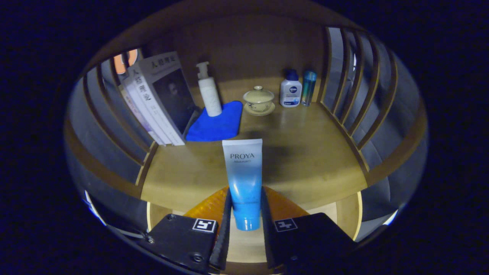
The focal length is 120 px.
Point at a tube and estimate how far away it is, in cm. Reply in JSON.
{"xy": [243, 179], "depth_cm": 12.0}
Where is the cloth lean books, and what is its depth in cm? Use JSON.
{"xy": [160, 99], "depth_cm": 19.5}
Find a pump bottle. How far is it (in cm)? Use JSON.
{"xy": [209, 92], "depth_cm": 29.6}
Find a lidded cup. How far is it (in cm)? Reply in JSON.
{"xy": [259, 100], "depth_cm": 28.5}
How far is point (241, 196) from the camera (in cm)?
11.9
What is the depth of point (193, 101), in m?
0.353
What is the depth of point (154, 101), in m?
0.181
